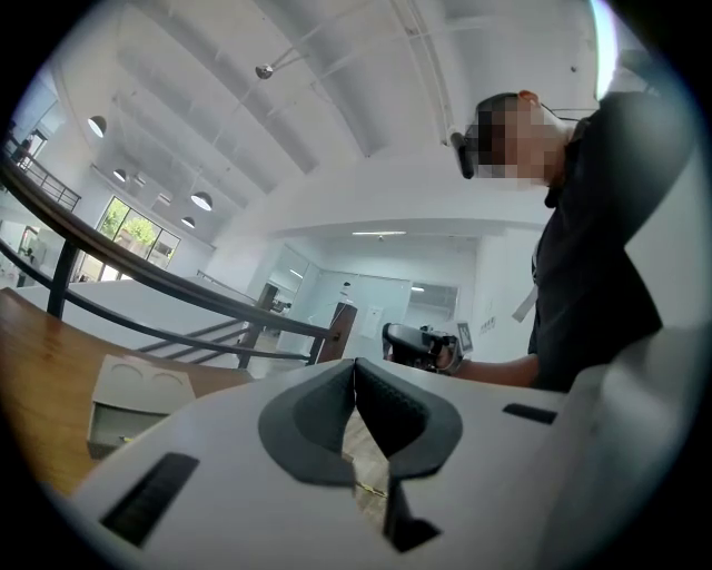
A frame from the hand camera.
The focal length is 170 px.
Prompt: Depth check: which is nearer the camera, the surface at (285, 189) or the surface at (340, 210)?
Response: The surface at (340, 210)

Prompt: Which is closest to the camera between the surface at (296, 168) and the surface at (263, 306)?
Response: The surface at (263, 306)

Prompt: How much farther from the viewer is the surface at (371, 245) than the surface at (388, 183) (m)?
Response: 2.18 meters

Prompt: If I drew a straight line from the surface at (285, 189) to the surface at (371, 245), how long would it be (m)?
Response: 2.43 meters

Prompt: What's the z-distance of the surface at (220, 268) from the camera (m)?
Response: 4.15 meters

